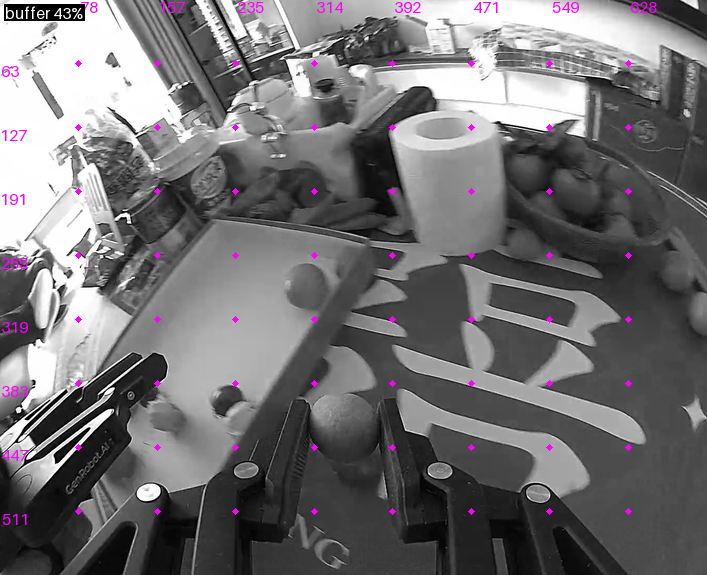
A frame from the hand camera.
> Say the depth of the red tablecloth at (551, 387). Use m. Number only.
0.170
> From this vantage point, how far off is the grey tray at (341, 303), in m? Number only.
0.235
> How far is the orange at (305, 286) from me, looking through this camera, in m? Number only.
0.245
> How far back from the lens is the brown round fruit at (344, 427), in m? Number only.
0.099
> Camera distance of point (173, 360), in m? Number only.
0.270
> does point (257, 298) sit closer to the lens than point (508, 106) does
Yes
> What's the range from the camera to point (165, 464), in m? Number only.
0.201
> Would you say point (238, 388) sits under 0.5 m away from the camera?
Yes
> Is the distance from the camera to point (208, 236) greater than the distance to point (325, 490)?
Yes
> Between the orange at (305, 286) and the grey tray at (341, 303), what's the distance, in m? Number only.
0.032
